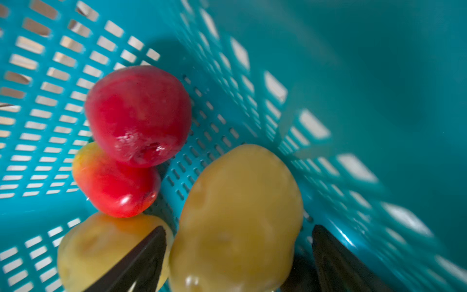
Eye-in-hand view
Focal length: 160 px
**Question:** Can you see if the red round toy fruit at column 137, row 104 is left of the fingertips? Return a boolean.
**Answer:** true

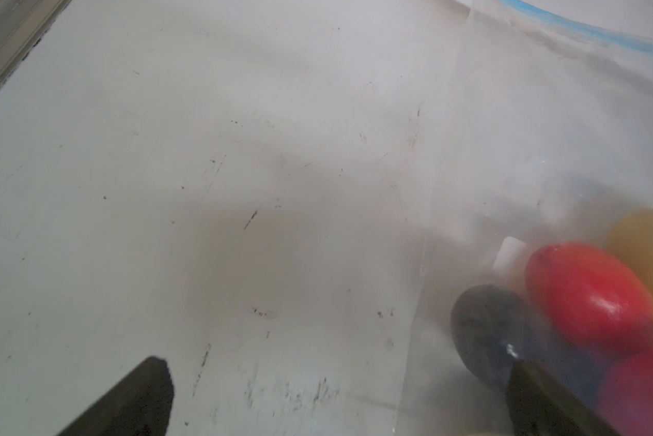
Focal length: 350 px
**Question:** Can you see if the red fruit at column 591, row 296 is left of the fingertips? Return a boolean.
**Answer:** false

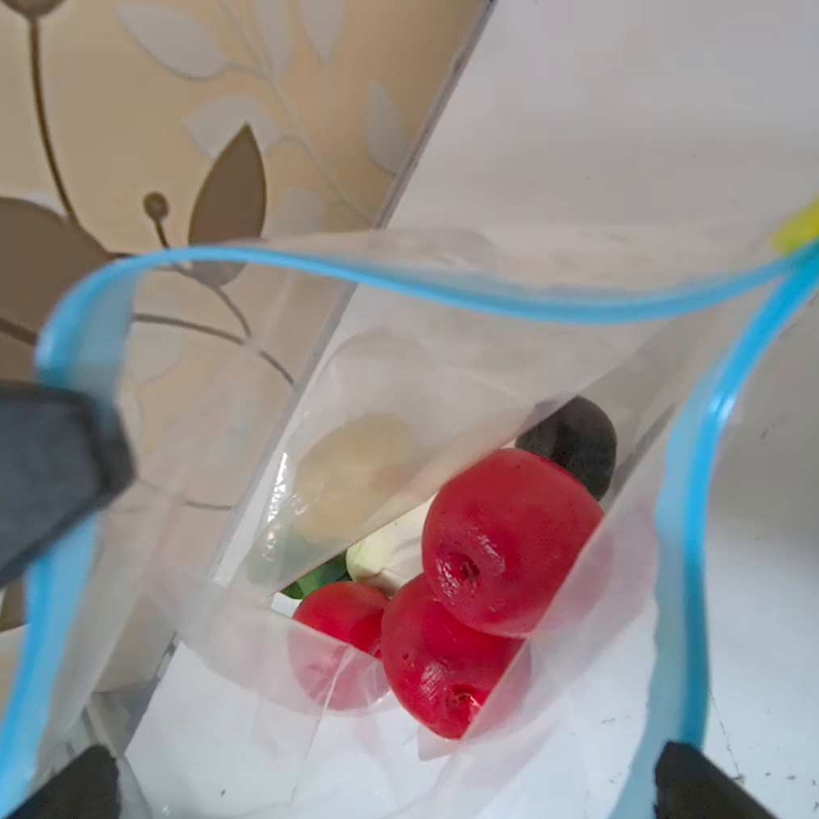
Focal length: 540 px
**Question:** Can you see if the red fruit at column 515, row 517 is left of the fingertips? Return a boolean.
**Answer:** false

